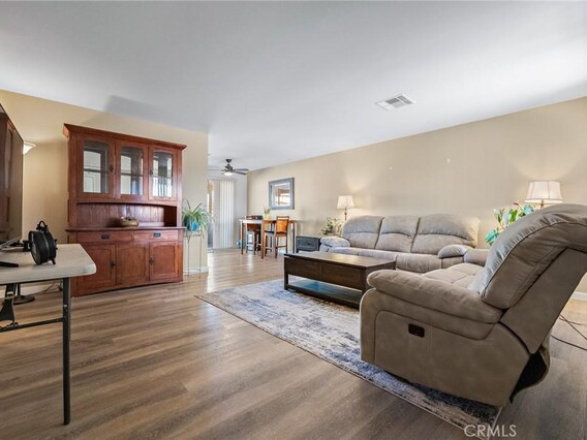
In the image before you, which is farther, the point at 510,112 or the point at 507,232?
the point at 510,112

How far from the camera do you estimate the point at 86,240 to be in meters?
3.31

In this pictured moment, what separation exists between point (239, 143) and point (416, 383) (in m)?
4.84

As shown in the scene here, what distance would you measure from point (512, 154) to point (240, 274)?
4.28 metres

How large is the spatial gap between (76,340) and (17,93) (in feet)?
10.2

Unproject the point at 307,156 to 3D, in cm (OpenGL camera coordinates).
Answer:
(31, 148, -668)

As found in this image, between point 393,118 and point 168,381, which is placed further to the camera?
point 393,118

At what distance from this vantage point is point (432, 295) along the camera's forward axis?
1513mm

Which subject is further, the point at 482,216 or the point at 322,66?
the point at 482,216

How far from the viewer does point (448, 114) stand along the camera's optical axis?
156 inches

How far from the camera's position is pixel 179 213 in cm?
426

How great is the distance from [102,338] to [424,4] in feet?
11.0

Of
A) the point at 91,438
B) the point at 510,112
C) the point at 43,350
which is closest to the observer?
the point at 91,438

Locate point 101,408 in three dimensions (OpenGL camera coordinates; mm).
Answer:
(-963, -945, -1417)

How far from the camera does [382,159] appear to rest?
5401 mm

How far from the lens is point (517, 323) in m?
1.34

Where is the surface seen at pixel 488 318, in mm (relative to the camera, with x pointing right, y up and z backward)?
(915, -465, -1380)

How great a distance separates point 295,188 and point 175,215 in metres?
3.49

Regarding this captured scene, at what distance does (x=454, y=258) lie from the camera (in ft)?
11.9

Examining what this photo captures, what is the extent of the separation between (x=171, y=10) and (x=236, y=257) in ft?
16.7

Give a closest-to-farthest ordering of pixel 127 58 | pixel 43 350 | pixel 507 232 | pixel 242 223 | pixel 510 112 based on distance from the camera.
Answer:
pixel 507 232, pixel 43 350, pixel 127 58, pixel 510 112, pixel 242 223

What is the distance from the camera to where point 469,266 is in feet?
9.48

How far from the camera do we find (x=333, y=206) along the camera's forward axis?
6.32 m
